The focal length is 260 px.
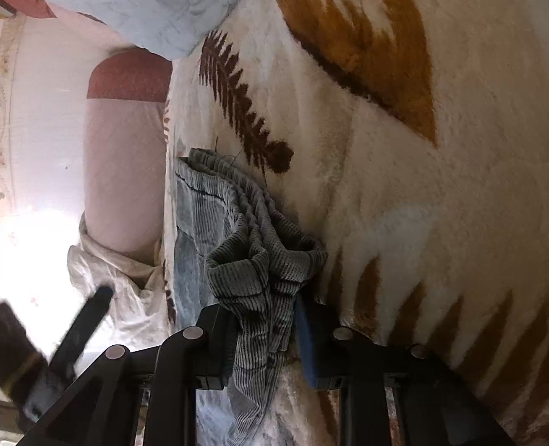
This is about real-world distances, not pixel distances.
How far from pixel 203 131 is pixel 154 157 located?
27.5cm

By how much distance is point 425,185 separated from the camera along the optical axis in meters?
0.063

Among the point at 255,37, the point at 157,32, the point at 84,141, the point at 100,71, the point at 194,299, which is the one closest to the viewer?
the point at 255,37

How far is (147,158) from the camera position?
0.445 m

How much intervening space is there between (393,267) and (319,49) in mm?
92

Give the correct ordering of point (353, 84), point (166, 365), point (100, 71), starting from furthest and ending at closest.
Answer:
point (100, 71) > point (353, 84) > point (166, 365)

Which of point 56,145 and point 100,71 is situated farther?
point 56,145

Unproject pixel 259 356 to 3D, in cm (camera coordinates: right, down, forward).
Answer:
(-0.6, 6.1, 10.7)

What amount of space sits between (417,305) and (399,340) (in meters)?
0.014

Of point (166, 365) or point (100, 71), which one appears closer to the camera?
point (166, 365)

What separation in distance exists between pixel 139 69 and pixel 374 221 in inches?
19.77

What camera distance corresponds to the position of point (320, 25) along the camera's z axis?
8.8 centimetres

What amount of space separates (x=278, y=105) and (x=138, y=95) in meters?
0.407

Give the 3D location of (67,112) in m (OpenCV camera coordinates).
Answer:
(-0.594, -0.319, 0.514)

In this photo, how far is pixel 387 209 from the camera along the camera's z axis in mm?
75

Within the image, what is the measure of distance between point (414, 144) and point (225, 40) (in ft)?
0.657

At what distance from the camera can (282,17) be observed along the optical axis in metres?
0.113

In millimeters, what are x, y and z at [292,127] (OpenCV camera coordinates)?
(9, -45, 116)

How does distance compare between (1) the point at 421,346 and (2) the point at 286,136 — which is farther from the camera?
(2) the point at 286,136

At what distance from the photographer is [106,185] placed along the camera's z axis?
45.1 centimetres

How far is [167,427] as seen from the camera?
0.132 feet

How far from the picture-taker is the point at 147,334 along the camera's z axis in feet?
1.678

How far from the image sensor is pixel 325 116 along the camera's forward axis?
0.314ft
